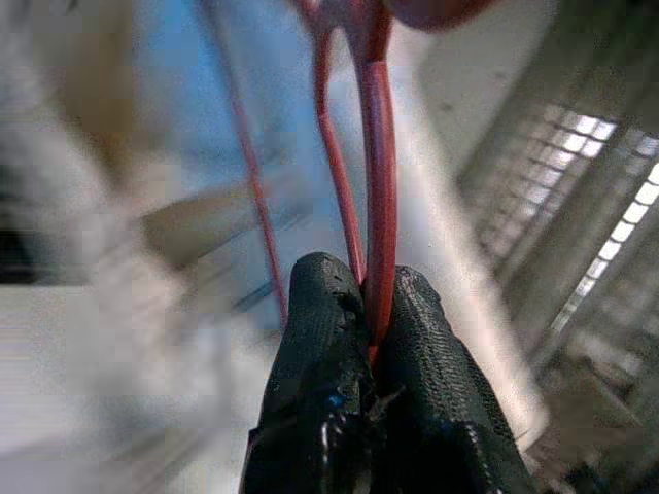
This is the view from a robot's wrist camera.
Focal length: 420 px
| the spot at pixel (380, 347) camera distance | 2.8 in. |
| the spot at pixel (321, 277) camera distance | 3.1 in. |
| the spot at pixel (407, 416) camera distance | 2.4 in. |
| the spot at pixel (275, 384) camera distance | 2.5 in. |
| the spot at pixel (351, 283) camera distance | 3.2 in. |
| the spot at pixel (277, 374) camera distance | 2.5 in. |
